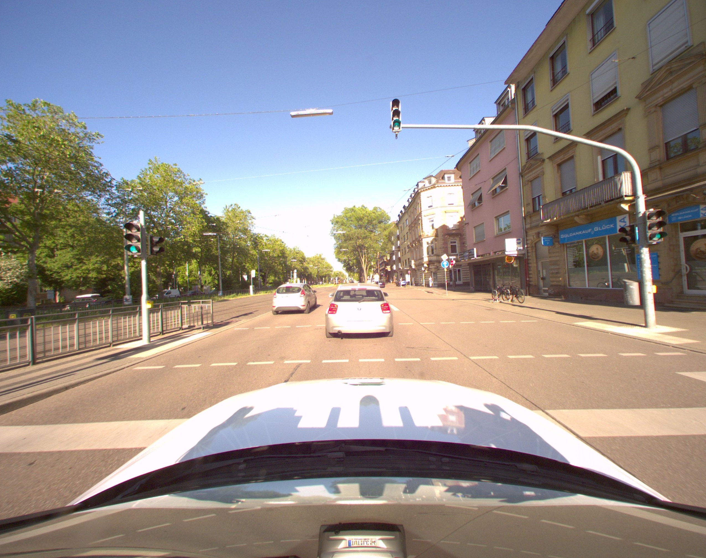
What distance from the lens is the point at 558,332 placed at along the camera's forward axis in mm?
6983

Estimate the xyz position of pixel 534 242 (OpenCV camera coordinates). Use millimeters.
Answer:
(11621, -2266, 16812)

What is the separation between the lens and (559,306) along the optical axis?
37.6 ft

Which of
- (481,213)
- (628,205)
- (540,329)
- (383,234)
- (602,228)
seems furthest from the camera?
(383,234)

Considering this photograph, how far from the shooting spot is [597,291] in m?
12.4

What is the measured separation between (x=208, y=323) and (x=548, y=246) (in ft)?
59.5

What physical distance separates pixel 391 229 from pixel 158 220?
41276mm

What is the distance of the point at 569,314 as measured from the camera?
31.6 ft

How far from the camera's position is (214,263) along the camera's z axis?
156 ft

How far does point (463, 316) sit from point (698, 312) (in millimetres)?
6833

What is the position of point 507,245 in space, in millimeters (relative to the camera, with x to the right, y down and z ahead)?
(10171, -2156, 17397)

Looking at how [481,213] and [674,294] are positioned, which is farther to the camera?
[481,213]

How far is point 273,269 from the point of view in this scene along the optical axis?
7907 cm

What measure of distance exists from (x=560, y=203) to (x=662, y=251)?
4769mm

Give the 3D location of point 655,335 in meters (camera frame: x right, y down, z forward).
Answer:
(7.15, 1.32, 6.19)

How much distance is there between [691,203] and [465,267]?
3230 centimetres

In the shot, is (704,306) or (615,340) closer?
(615,340)

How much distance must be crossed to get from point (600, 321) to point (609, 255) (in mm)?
6064

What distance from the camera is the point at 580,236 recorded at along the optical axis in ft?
43.0

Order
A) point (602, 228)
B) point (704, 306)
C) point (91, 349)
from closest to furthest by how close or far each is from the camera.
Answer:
point (91, 349) < point (704, 306) < point (602, 228)

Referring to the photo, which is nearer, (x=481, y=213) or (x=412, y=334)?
(x=412, y=334)

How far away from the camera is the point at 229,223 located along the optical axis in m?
46.4

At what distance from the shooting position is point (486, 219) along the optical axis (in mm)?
22553
